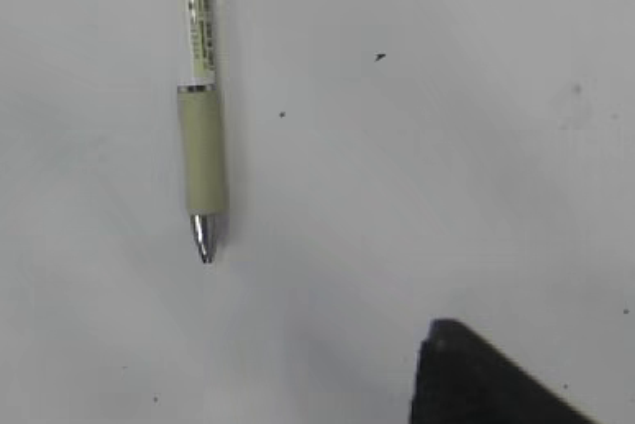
Input: How far would my fingertips travel in a straight line to get to the pen? Reply in plain English.
Output: The separation between the fingertips and the pen measures 12.8 cm.
